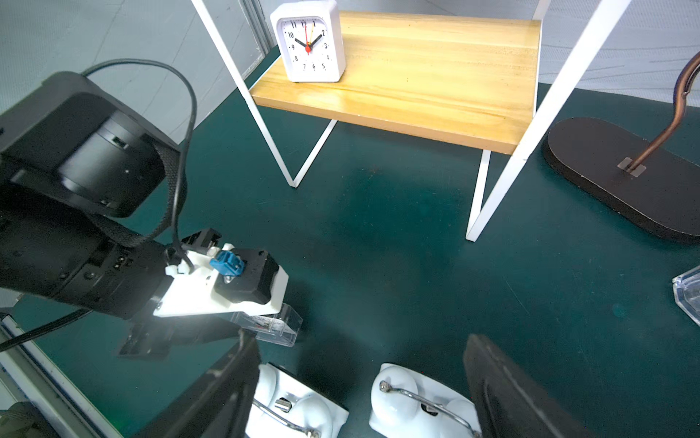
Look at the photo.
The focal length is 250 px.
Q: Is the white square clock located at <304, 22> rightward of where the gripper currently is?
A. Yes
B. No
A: B. No
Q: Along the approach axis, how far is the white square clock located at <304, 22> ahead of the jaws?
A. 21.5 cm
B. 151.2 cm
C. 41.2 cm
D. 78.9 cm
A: A. 21.5 cm
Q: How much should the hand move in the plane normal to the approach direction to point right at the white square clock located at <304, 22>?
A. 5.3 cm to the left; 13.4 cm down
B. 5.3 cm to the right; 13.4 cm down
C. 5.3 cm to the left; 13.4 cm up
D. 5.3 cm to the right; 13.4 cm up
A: C. 5.3 cm to the left; 13.4 cm up
